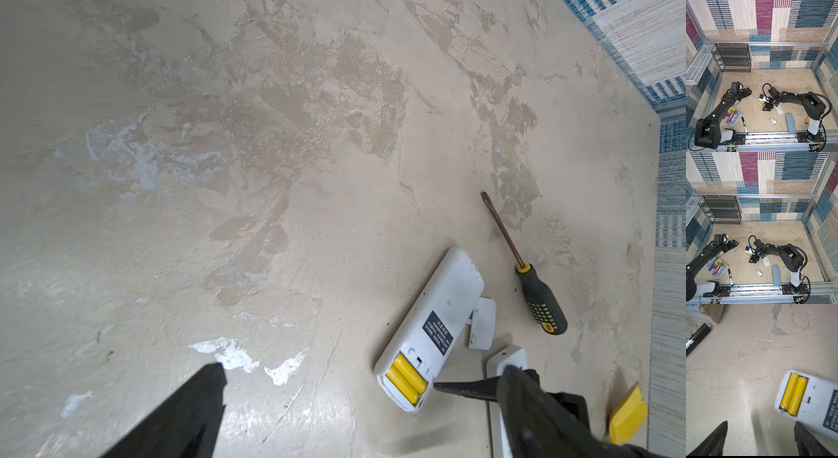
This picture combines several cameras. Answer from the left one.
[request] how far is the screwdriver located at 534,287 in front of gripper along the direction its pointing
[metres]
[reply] 0.199
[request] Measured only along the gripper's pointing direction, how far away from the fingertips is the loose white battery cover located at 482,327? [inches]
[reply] 6.2
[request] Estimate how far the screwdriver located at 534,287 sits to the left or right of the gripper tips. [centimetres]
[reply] right 20.2
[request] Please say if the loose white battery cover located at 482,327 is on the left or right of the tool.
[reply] right
